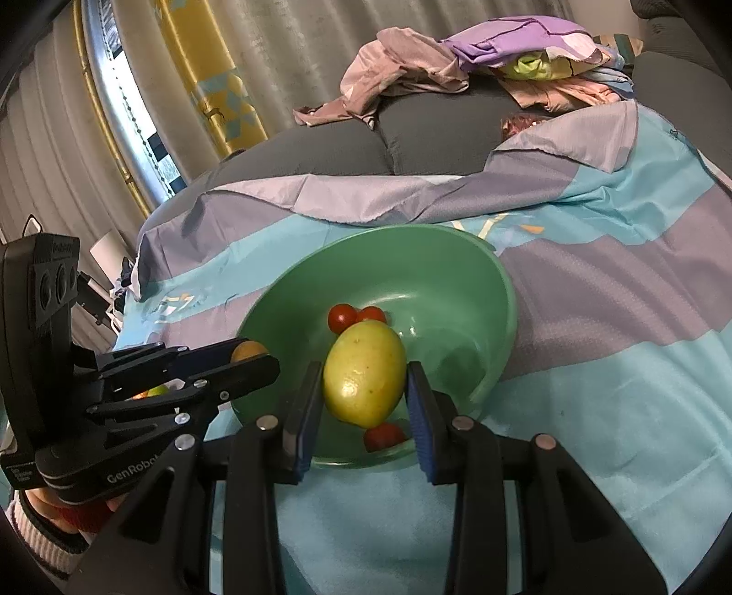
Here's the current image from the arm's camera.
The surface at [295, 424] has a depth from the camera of 3 inches.
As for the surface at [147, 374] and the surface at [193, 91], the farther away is the surface at [193, 91].
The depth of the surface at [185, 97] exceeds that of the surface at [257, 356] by 22 inches.
